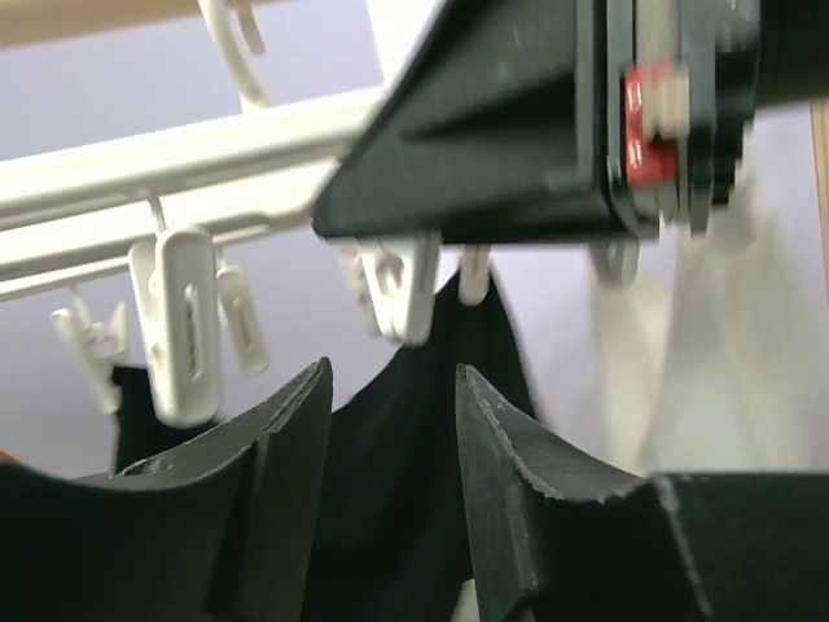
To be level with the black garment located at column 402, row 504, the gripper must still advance 1.0 inches.
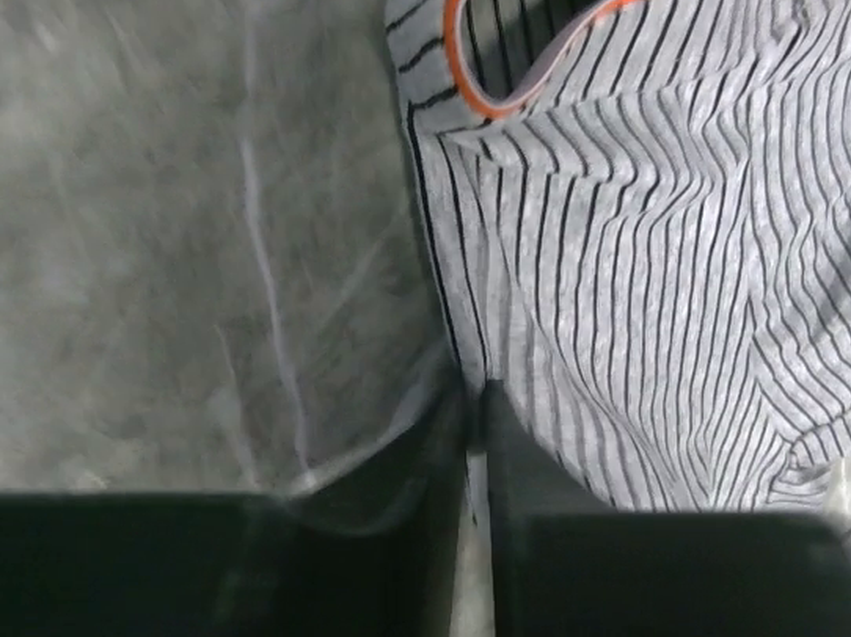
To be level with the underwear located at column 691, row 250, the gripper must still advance 1.8 inches.
